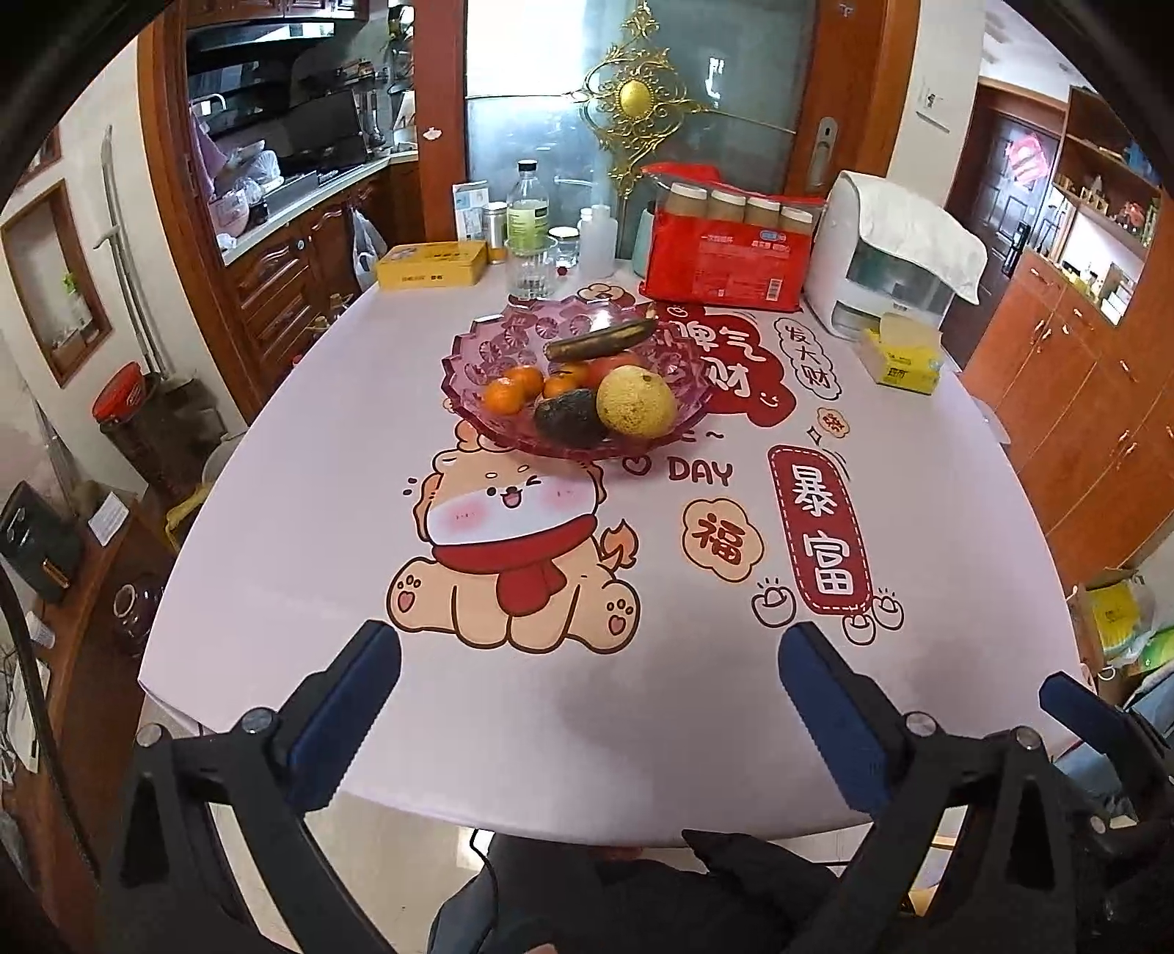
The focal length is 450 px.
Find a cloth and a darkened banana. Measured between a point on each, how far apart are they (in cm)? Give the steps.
Cloth: at (895, 246), depth ≈ 48.4 cm
Darkened banana: at (603, 337), depth ≈ 44.9 cm
Difference across the image ≈ 50.0 cm
Depth difference = 48.4 - 44.9 = 3.5 cm
Straight-line distance = √(difference across the image² + depth difference²) = √(50.0² + 3.5²) = 50.1 cm
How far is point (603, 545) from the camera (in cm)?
39.2
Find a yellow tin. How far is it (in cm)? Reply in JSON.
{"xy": [432, 265], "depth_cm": 64.8}
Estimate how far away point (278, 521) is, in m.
0.38
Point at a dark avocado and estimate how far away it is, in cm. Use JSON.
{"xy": [570, 416], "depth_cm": 39.2}
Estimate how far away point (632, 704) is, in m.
0.31
